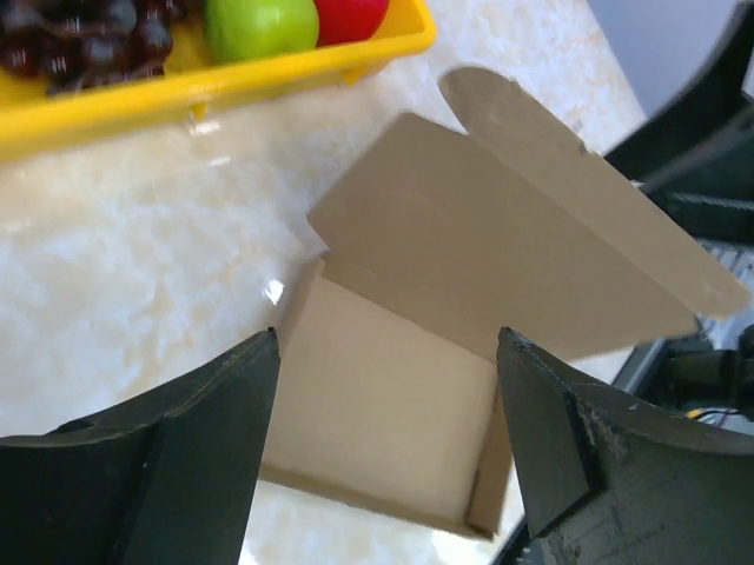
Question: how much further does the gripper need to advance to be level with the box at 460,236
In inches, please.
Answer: 4

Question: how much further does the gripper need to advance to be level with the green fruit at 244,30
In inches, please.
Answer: 8

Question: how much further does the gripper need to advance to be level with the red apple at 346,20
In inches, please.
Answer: 10

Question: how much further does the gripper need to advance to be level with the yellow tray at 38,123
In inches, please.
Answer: 4

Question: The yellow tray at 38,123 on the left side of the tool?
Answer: yes

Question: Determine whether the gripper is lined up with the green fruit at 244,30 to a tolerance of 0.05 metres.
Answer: no

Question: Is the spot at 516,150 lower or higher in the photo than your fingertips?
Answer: higher

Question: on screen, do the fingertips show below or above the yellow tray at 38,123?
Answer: below

